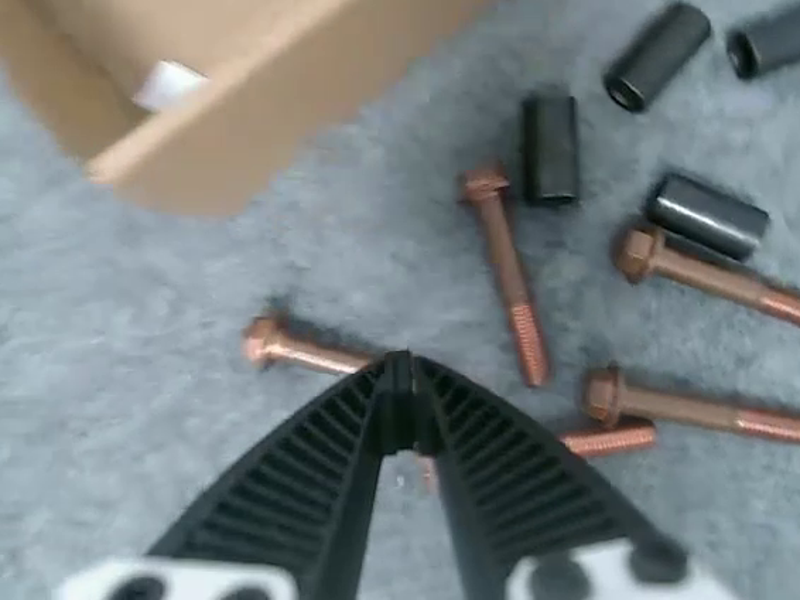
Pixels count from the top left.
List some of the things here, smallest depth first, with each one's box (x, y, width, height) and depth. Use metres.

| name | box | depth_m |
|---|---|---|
| black cylindrical sleeve | [647, 174, 122, 86] | 0.199 |
| copper bolt | [558, 419, 99, 39] | 0.203 |
| copper bolt | [243, 317, 129, 58] | 0.204 |
| black cylindrical sleeve | [522, 92, 58, 115] | 0.205 |
| copper bolt | [462, 166, 88, 220] | 0.205 |
| black cylindrical sleeve | [604, 1, 107, 111] | 0.206 |
| white paper piece | [133, 61, 75, 51] | 0.229 |

